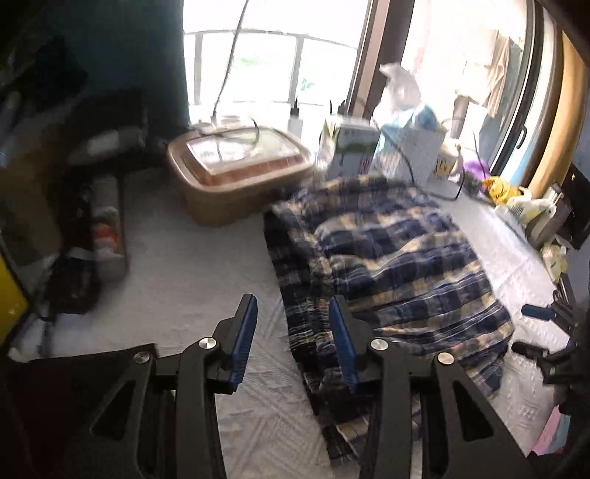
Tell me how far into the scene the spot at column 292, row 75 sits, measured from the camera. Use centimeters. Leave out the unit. 142.2
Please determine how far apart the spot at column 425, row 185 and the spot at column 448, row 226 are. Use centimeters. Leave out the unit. 20.1
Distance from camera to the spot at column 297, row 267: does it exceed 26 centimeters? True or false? False
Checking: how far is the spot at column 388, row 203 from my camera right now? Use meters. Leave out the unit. 0.215
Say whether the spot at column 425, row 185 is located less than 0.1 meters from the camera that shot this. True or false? False
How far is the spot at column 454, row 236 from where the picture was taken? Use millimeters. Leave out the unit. 200
